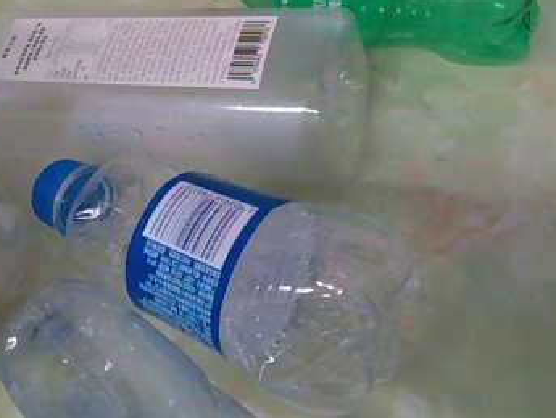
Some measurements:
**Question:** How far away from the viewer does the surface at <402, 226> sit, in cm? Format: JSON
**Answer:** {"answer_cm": 24.7}

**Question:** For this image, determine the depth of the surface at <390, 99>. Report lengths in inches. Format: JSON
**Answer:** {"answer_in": 10.6}

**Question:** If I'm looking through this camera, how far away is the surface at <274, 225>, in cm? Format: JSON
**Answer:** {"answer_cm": 19.7}

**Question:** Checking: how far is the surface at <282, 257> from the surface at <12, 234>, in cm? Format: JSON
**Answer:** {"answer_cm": 16.3}

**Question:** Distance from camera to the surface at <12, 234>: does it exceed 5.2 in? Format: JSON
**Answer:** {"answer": true}

